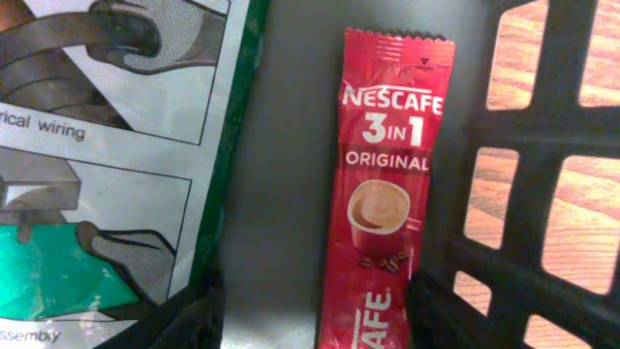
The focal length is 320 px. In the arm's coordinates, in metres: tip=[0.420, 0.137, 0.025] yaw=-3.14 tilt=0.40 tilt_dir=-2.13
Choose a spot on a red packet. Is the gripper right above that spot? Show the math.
Red packet: at (397, 67)
Going straight down, the gripper lands at: (306, 281)
Offset right in the image: about 0.019 m
Offset up in the image: about 0.062 m
Image right, in the arm's axes = (cos(yaw), sin(yaw)) = (cos(-3.14), sin(-3.14)) = (-1.000, -0.002)
Image up, in the arm's axes = (-sin(yaw), cos(yaw)) = (0.002, -1.000)
Move = offset right * image right + offset up * image up = 0.019 * (-1.000, -0.002) + 0.062 * (0.002, -1.000) = (-0.019, -0.062) m
Target = tip + move = (0.420, 0.137) + (-0.019, -0.062) = (0.401, 0.075) m
Length of the move = sqrt((-0.019)^2 + (-0.062)^2) = 0.065 m
Lined up (within 0.02 m)? 0.065 >= 0.02, so no
